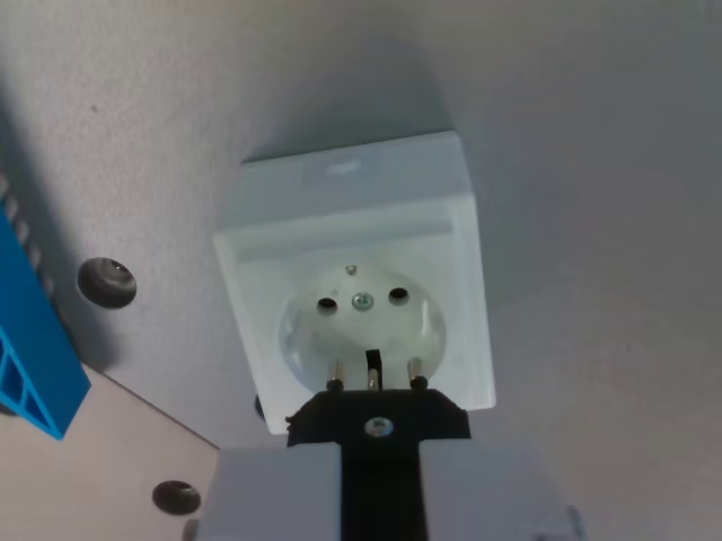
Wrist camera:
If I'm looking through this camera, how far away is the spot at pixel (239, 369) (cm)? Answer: about 22.8 cm
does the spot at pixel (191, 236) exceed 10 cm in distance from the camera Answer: yes
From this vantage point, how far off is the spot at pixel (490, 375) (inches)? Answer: about 6.7 in
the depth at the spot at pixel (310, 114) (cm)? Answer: about 18.9 cm
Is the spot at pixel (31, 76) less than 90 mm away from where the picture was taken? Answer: no
